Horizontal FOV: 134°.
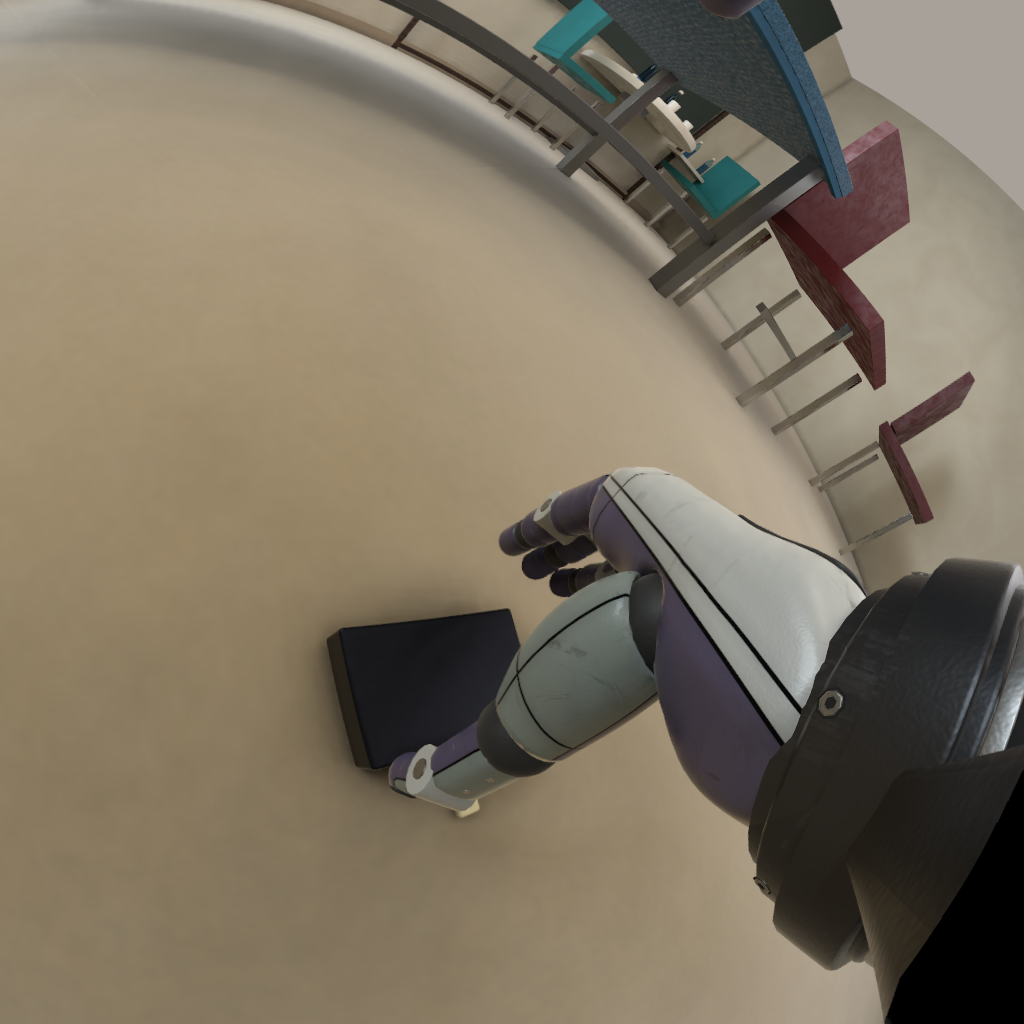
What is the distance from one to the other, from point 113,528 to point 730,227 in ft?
4.71

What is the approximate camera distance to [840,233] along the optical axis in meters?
1.06

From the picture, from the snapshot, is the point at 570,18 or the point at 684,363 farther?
the point at 570,18

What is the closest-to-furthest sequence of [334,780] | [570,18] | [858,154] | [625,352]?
[334,780] → [625,352] → [858,154] → [570,18]

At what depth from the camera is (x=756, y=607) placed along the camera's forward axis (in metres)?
0.06

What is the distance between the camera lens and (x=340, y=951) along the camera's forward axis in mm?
106

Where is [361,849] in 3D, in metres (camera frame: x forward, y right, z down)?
(0.140, -0.064, 0.143)

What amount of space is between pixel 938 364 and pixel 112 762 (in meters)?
3.43

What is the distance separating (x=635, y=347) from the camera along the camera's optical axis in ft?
2.24

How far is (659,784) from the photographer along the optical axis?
0.27 metres

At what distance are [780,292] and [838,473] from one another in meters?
1.39

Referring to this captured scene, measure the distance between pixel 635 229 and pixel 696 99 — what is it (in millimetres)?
1702

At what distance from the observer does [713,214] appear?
260.3 cm

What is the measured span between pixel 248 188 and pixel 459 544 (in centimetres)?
36.8

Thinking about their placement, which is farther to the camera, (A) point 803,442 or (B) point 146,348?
(A) point 803,442

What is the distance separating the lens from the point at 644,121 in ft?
7.47

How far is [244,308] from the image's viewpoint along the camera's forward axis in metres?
0.22

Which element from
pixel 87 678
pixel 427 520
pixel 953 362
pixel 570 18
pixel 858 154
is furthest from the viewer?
pixel 953 362

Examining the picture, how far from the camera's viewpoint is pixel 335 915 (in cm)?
11.5

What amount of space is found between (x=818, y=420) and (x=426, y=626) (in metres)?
3.11

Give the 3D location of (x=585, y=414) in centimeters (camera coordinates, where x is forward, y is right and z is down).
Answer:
(43.6, 7.5, -9.9)

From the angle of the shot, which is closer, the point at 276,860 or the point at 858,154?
the point at 276,860

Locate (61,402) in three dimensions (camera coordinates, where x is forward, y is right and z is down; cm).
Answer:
(12.5, -21.5, -5.2)
